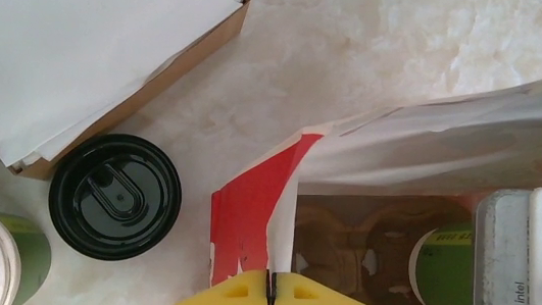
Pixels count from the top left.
(1) If the black lid were slid left in the camera's view with the gripper held still, would the two get closer?
Solution: No
(2) If the robot shifts sideways to the camera's left, does it go toward or away from the black lid?
Solution: Toward
